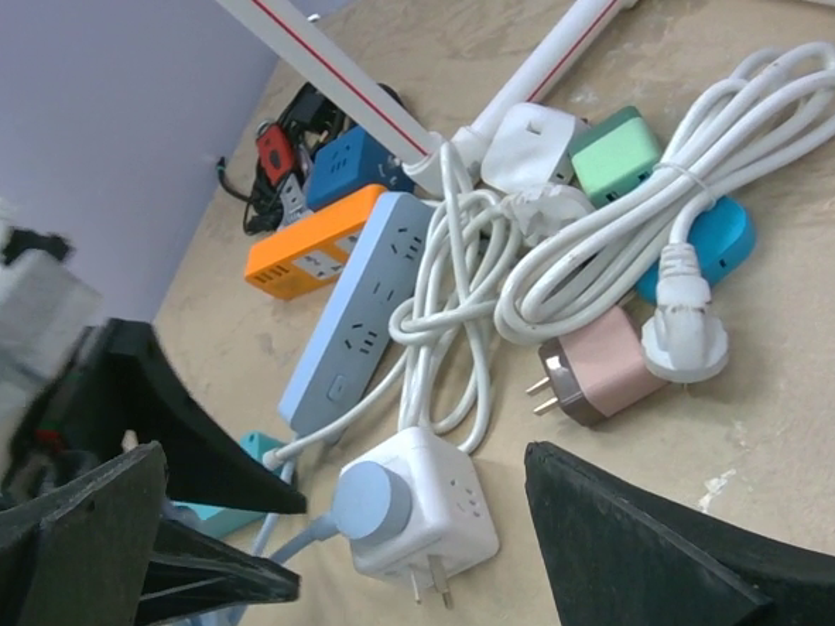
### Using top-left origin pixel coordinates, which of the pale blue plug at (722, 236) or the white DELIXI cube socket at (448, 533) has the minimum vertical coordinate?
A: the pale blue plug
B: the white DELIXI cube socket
A

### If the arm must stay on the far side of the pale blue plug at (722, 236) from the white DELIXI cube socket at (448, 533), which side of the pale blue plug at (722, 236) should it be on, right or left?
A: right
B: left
A

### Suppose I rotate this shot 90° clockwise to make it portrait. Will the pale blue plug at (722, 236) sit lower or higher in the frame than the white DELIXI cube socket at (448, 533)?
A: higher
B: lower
B

